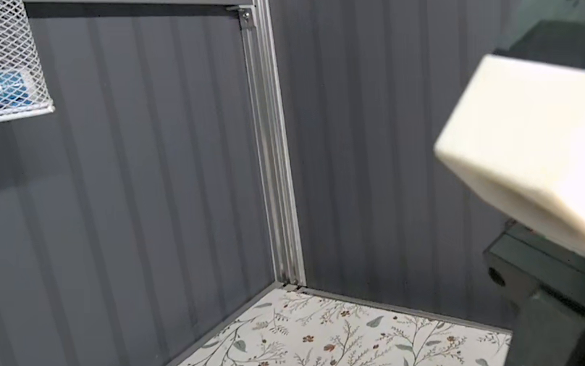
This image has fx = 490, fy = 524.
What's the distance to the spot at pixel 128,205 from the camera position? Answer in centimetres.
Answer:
68.3
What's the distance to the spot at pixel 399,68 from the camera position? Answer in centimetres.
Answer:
69.4
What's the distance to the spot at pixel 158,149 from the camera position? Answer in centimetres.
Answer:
71.1
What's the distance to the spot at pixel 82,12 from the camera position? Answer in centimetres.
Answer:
61.7
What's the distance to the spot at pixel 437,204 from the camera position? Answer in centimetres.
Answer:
71.7
